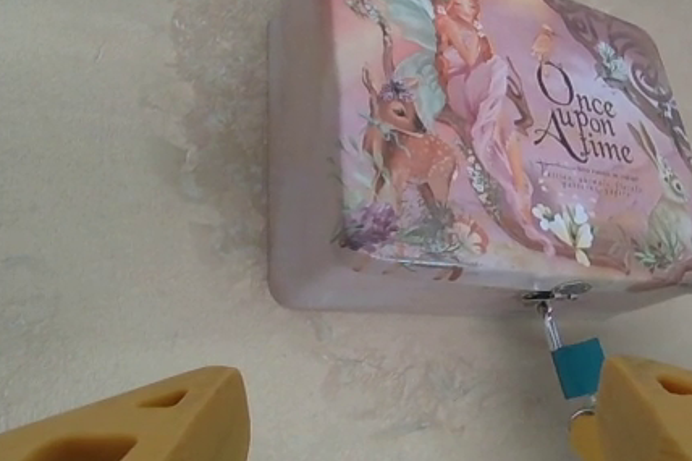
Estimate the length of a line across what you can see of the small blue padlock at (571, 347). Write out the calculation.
Actual size ≈ 2.4 cm
Edges: (552, 353), (599, 340)
Size in the image = √((599 − 552)² + (353 − 340)²) = 49 px
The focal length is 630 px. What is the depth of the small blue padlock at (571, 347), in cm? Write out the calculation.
Distance from the camera = focal length × actual size / size in the image = 630 × 2.4 / 49 = 30.9 cm
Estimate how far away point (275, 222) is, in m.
0.303
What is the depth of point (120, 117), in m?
0.294
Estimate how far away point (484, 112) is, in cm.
30.3
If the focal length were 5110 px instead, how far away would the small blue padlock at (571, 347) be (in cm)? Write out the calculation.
Distance from the camera = focal length × actual size / size in the image = 5110 × 2.4 / 49 = 250.3 cm
